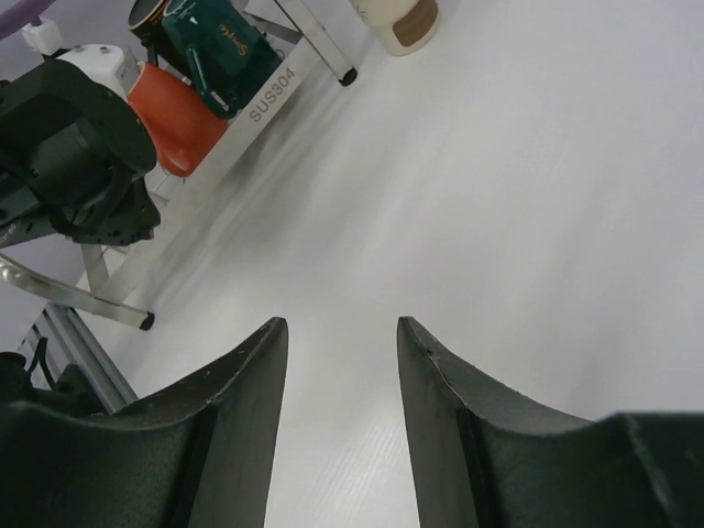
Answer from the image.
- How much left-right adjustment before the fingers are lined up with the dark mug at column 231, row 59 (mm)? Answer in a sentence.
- The left/right gap between the gripper fingers and the dark mug at column 231, row 59 measures 120 mm left.
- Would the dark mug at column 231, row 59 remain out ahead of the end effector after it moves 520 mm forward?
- No.
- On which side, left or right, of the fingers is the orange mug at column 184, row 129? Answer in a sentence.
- Measured against the claw, the orange mug at column 184, row 129 lies left.
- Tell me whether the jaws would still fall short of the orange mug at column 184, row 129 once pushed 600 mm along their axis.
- No.
